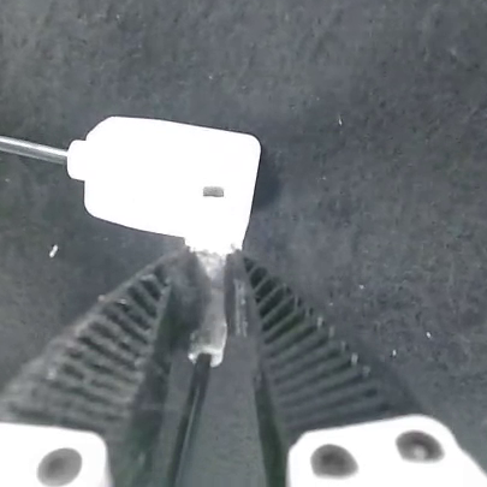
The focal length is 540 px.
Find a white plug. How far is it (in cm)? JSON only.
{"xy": [162, 177], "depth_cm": 15.1}
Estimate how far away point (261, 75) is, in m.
0.158
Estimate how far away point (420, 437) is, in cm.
7.7
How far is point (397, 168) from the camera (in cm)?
16.6
